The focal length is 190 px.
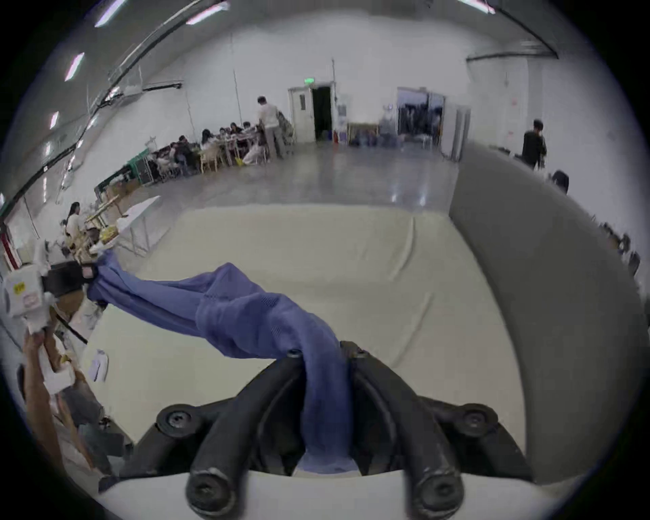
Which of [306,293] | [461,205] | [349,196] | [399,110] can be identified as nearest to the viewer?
[306,293]

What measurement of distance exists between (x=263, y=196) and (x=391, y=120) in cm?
483.0

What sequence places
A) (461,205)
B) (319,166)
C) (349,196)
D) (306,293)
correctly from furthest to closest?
(319,166) → (349,196) → (461,205) → (306,293)

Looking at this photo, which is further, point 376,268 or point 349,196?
point 349,196

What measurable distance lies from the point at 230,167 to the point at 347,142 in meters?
3.483

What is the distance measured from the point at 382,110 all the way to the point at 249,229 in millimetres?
6061

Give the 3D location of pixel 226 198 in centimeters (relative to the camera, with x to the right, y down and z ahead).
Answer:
(-155.3, -97.4, 268.9)

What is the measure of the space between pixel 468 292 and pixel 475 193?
0.506 metres

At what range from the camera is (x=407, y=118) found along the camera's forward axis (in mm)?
4776

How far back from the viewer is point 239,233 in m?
1.011

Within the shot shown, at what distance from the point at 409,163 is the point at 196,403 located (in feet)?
16.455

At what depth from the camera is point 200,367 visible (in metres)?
0.475

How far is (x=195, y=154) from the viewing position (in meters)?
4.028

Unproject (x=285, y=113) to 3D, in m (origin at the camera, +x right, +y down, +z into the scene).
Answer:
(-1.287, -4.745, 4.972)

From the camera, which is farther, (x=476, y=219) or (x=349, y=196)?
(x=349, y=196)

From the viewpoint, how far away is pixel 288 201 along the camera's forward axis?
7.908 feet

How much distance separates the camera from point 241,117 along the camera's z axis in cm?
505.2

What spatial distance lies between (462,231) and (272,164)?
13.861 ft

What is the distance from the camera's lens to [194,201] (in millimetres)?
2787

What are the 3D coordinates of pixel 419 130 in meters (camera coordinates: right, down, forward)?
(3.175, -4.380, 5.010)

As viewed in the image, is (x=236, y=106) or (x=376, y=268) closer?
(x=376, y=268)

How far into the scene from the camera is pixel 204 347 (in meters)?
0.526

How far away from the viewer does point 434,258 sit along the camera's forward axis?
0.785m
